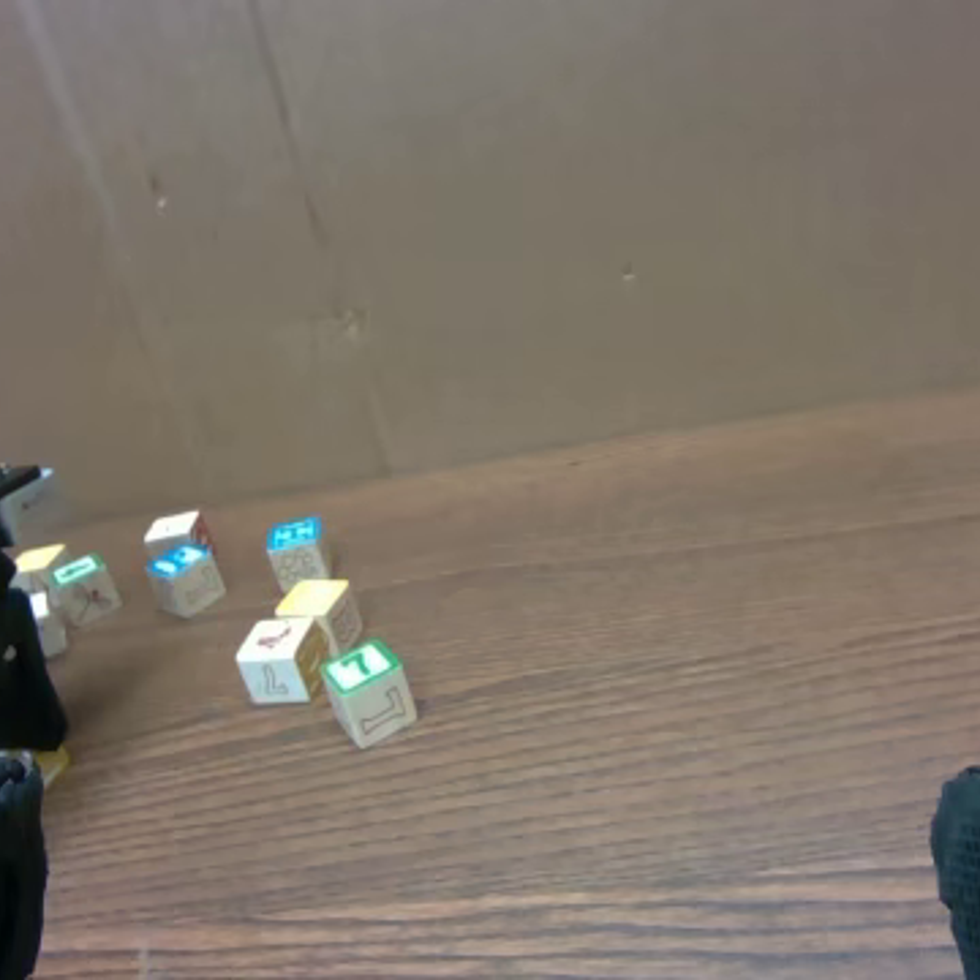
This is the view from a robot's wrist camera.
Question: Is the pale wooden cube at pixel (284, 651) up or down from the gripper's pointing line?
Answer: Down.

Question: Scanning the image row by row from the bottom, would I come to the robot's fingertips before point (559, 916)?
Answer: No.

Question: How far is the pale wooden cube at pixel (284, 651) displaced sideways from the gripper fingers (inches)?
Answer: Left: 4.3 in.

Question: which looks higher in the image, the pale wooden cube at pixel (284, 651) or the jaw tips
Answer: The pale wooden cube at pixel (284, 651).

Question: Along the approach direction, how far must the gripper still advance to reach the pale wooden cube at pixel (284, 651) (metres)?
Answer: About 0.273 m.

